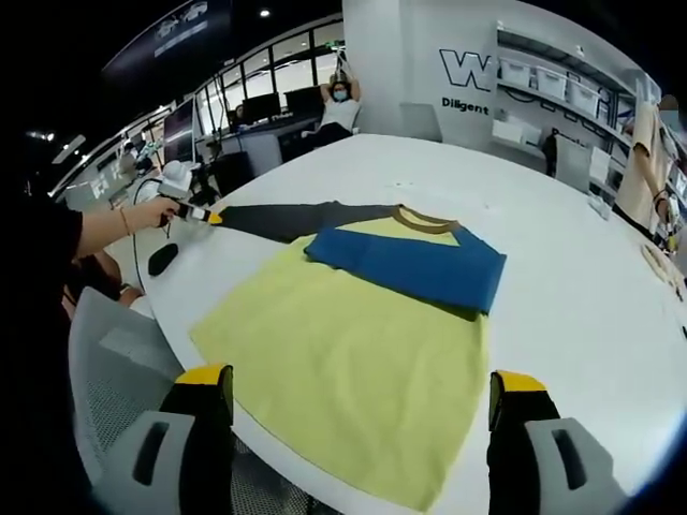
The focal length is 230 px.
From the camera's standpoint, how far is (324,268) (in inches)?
13.15

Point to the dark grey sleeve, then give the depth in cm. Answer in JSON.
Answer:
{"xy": [284, 218], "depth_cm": 45.5}

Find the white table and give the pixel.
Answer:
(580, 300)

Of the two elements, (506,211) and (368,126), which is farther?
(368,126)

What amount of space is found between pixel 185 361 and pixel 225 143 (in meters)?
2.80

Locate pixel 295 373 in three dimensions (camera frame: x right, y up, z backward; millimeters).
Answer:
(-66, -116, -223)

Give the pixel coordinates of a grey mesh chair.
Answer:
[106,374]

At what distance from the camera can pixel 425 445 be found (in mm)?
158

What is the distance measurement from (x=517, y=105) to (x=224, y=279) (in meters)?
2.81

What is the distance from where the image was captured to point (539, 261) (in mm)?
319

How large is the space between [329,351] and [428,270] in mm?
176

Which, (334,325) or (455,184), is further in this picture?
(455,184)

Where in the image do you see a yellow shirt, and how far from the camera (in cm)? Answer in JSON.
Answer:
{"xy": [344, 354], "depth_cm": 23.8}

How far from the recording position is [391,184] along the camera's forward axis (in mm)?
548

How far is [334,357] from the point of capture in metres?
0.24

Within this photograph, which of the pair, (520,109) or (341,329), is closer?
(341,329)

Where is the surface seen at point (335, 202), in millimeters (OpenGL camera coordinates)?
(-45, 147, -487)

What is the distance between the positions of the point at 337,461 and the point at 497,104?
9.212 ft

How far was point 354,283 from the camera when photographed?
31.0 centimetres

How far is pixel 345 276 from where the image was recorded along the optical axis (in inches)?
12.63

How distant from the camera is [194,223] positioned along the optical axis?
0.51 metres
